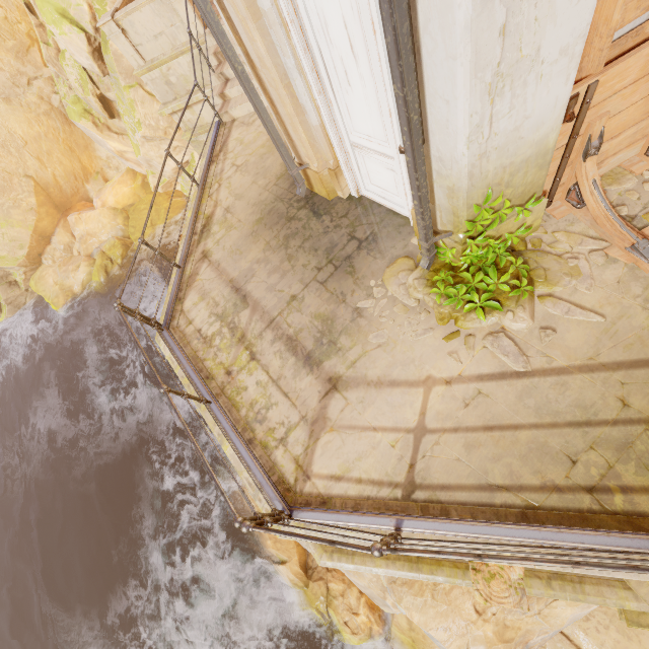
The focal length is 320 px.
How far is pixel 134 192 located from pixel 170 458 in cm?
1774

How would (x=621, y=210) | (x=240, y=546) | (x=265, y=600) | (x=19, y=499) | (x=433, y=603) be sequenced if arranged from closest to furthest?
(x=621, y=210) → (x=433, y=603) → (x=265, y=600) → (x=240, y=546) → (x=19, y=499)

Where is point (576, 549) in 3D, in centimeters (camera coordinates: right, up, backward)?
(210, -188, -271)

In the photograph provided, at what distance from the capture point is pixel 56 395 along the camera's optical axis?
66.3 feet

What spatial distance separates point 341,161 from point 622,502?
17.2 ft

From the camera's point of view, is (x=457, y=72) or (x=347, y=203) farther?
(x=347, y=203)

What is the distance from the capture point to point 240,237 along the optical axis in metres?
6.28

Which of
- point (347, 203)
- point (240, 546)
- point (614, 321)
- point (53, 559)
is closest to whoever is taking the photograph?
point (614, 321)

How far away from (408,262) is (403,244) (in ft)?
1.21

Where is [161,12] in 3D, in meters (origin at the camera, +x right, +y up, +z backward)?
(-4.02, 7.70, -8.02)

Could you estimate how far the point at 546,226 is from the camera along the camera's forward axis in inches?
166

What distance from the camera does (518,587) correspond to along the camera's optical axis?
3285 millimetres

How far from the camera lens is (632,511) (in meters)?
2.89

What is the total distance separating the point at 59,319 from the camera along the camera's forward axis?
2347cm

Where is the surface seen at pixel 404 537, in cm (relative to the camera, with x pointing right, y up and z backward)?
(78, -209, -317)

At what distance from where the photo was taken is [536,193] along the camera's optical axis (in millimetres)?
3645

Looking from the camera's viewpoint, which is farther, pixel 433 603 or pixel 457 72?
pixel 433 603

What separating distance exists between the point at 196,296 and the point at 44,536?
19.0 m

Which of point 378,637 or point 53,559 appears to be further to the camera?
point 53,559

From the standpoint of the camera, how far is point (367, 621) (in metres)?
9.35

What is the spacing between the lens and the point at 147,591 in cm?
1323

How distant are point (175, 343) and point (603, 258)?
6197mm

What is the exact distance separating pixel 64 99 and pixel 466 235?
81.0ft
